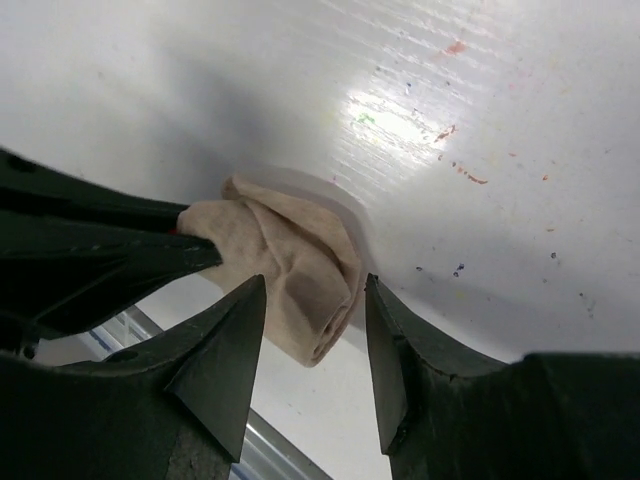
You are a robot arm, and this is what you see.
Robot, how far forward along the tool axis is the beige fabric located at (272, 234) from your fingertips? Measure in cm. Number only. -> 2.4
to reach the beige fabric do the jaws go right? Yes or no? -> no
